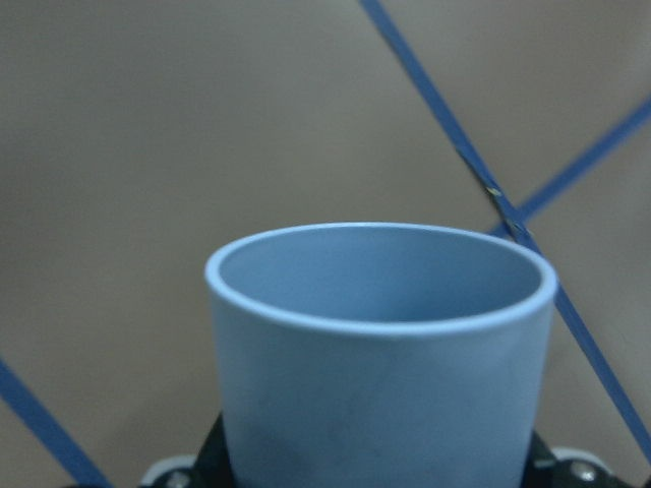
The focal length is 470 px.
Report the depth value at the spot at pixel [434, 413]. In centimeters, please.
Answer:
10.0 cm
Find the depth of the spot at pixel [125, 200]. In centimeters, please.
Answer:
20.6 cm
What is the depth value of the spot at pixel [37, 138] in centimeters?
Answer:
19.7 cm
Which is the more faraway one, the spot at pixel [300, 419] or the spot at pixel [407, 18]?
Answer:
the spot at pixel [407, 18]
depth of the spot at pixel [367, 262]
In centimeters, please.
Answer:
16.3 cm
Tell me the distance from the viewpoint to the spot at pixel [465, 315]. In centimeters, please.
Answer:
16.6 cm
